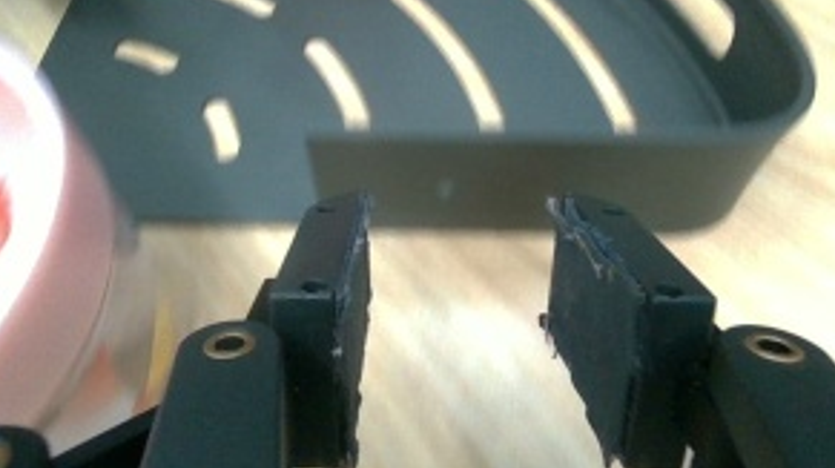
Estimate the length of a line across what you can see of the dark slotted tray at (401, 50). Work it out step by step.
Actual span ≈ 22.5 cm
Opposite edges: (50, 50), (802, 50)
Apparent span = 802 − 50 = 752 px
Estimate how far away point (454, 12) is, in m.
0.217
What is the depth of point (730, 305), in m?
0.159
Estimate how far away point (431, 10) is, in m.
0.219
